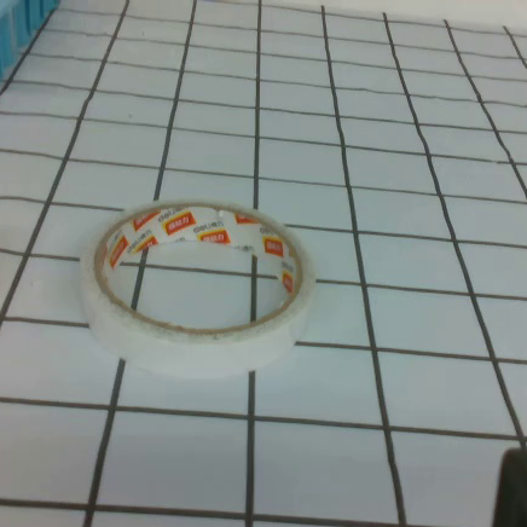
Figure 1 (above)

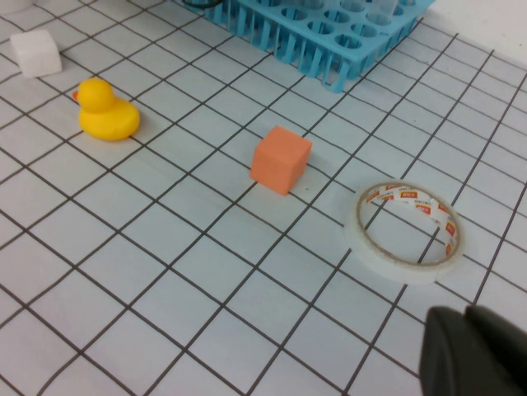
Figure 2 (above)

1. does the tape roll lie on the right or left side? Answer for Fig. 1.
left
